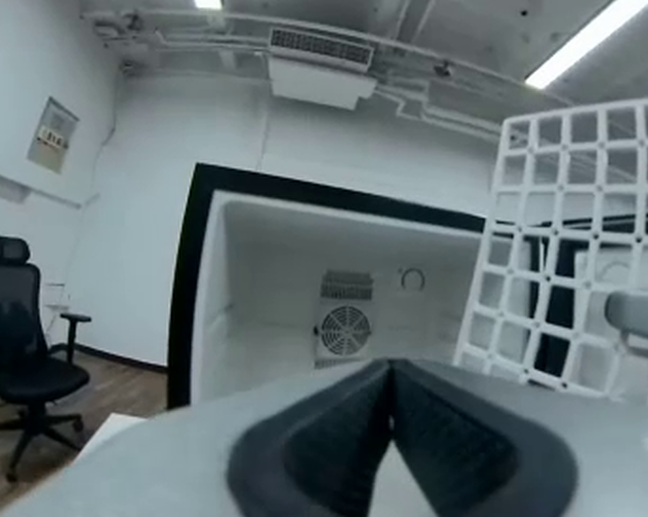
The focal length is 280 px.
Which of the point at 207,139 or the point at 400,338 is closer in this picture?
the point at 400,338

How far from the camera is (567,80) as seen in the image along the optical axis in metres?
2.17

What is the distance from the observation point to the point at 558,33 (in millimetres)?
1628

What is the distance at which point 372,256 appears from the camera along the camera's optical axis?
19.31 inches

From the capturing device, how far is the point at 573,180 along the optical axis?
9.350 ft

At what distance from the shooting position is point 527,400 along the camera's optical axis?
0.07m

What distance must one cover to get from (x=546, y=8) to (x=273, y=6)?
2.51 m

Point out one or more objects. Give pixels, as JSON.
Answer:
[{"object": "shelf", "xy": [576, 233]}]

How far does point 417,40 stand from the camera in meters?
2.27

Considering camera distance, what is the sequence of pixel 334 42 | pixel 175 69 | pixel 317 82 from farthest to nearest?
pixel 175 69, pixel 317 82, pixel 334 42

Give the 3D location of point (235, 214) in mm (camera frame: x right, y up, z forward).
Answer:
(-88, 42, 280)

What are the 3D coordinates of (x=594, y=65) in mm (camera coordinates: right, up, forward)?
(2850, 2056, 1798)

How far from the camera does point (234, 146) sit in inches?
108.41

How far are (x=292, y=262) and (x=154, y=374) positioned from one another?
297.1 cm

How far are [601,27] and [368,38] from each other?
1735 millimetres

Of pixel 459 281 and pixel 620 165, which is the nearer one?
pixel 459 281

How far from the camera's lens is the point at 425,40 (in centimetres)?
224.6

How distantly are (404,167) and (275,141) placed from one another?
1.37 meters
